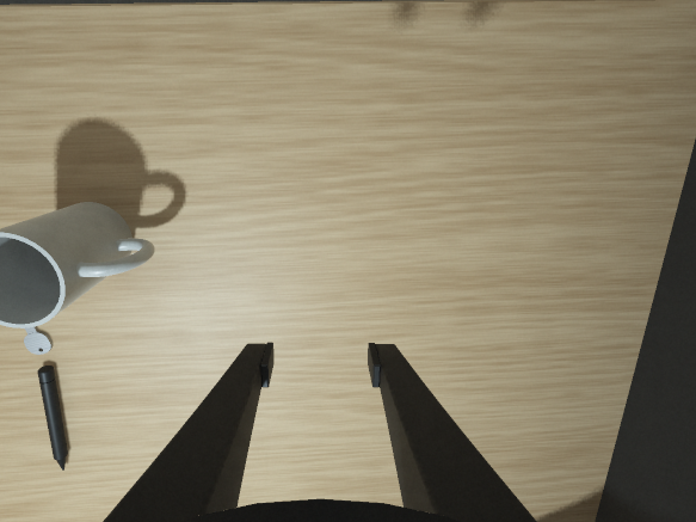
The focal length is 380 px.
The image puts the key at [37, 341] at a depth of 341 mm.
Point [484, 253] lies at a distance from the key at [37, 341] of about 433 mm.
From where the picture was taken, the mug at [28, 277] is about 272 mm away.
The depth at point [399, 243] is 354 mm.
The marker at [53, 413] lies at roughly 359 mm from the camera.
Comparing how far point [442, 283] and point [472, 118] are from the camera, the nearer is point [472, 118].
The image puts point [302, 474] at a depth of 434 mm.
